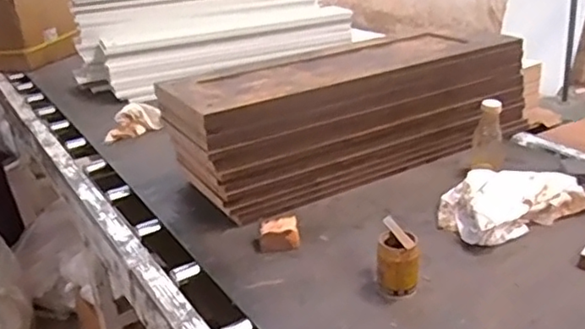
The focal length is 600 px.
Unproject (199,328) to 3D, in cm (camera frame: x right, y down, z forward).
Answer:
(-14.5, 25.8, 95.4)

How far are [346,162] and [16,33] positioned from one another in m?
1.930

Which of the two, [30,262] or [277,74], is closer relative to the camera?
[277,74]

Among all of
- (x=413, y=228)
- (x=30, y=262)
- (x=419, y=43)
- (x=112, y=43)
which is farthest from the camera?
(x=30, y=262)

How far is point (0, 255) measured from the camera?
2.269 metres

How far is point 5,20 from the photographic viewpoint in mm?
2623

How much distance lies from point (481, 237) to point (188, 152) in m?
0.638

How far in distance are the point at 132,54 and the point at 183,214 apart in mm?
981

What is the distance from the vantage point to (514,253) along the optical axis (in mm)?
1091

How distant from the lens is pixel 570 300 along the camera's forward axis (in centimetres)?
94.6

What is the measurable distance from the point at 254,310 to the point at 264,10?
5.044ft

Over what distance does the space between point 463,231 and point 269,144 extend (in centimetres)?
41.6

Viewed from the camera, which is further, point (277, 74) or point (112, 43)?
point (112, 43)

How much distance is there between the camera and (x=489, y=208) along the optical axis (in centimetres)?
109.3

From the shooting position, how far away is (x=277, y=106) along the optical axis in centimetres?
121.2

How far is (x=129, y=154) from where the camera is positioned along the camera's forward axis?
69.01 inches

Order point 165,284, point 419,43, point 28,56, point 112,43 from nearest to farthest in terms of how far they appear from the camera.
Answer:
point 165,284 < point 419,43 < point 112,43 < point 28,56

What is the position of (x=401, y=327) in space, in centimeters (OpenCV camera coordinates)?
(16.5, 24.5, 90.4)

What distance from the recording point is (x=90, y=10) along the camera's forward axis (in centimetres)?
214.8

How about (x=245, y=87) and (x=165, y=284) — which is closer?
(x=165, y=284)

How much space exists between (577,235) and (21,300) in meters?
1.927

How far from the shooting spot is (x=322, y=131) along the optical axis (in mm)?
1292

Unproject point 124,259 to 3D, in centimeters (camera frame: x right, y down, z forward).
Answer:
(-32.1, 18.1, 116.6)
